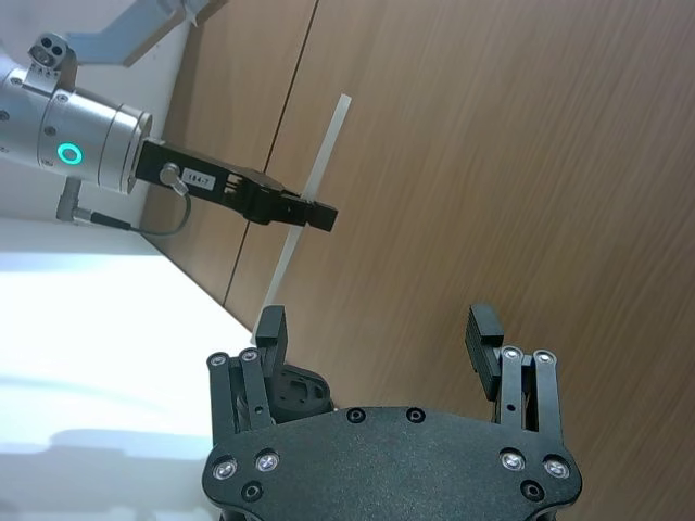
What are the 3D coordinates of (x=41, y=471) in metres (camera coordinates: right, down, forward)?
(-0.251, 0.173, 0.345)

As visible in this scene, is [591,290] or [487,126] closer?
[591,290]

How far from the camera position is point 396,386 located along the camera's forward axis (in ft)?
1.66

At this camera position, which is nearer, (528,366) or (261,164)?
(528,366)

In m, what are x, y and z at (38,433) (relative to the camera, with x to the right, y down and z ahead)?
(-0.278, 0.156, 0.378)

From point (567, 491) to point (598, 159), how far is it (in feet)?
1.21

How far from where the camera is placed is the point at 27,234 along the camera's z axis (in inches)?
31.26

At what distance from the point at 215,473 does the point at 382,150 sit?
48.7 centimetres

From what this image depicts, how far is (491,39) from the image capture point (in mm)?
465

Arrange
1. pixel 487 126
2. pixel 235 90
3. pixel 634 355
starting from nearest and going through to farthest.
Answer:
pixel 634 355 → pixel 487 126 → pixel 235 90

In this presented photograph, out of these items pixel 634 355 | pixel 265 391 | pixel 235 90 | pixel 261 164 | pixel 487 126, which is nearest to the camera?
pixel 265 391

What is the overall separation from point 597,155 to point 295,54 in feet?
1.71

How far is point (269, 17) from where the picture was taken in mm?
776

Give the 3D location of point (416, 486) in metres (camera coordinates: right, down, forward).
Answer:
(0.016, 0.055, 0.102)

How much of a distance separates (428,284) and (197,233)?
0.57 meters

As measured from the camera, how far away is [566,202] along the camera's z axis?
1.325ft

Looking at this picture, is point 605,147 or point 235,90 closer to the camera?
point 605,147

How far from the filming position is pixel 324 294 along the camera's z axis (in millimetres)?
591

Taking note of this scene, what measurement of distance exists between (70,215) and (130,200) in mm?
846

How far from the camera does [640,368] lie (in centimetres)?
35.7

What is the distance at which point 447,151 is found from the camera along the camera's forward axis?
48.7 cm

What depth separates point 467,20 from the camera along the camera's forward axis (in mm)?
486

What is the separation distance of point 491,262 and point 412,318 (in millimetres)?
114
